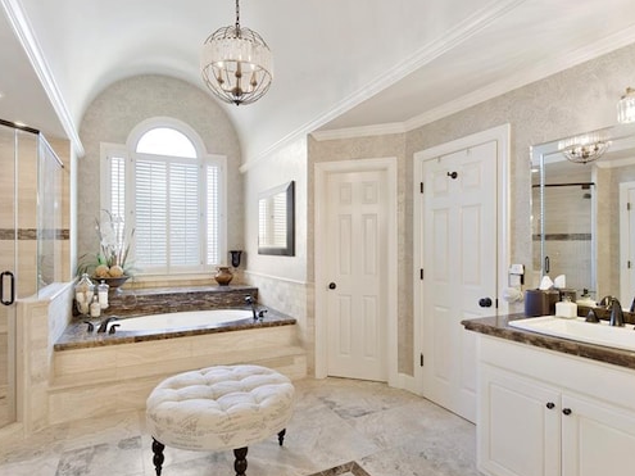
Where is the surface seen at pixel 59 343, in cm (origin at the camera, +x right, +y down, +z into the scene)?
(-206, 84, 281)

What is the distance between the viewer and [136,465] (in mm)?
2113

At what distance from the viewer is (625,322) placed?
6.46 ft

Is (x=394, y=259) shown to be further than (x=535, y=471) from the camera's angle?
Yes

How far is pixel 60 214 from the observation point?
143 inches

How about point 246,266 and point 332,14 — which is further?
point 246,266

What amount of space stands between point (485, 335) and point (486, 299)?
74cm

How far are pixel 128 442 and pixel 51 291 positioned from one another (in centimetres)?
147

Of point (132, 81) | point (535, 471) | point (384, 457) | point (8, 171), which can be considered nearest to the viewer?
point (535, 471)

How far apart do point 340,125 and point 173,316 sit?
279cm

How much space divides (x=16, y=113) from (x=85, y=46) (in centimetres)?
76

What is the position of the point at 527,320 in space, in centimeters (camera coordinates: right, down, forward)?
(115, 45, 207)

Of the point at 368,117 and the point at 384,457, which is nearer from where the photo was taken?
the point at 384,457

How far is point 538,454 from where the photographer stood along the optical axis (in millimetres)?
1752

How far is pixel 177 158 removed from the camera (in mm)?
4925

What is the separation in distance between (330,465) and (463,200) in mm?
2067

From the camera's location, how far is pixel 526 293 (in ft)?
7.36

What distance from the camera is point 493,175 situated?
104 inches

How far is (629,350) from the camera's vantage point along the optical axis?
149 cm

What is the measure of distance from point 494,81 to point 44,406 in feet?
12.7

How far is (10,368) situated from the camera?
254cm

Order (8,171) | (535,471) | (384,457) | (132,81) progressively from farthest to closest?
1. (132,81)
2. (8,171)
3. (384,457)
4. (535,471)

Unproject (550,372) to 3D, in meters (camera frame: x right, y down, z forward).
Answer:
(1.05, 0.61, 1.71)
